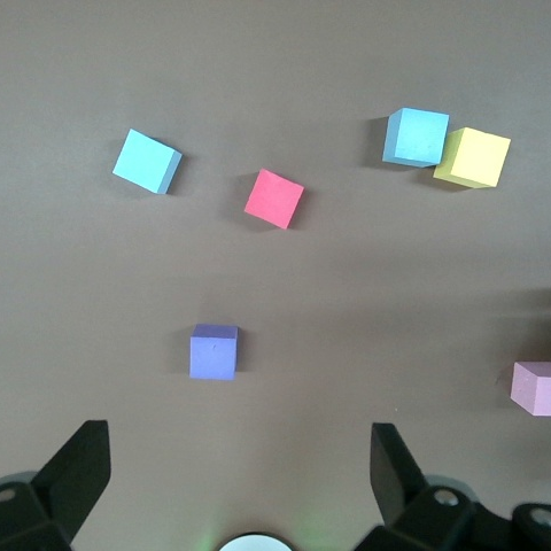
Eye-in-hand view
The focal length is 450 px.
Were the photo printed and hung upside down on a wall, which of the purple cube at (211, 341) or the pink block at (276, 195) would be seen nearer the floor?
The pink block.
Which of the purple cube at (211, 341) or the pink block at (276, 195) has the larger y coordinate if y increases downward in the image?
The purple cube.
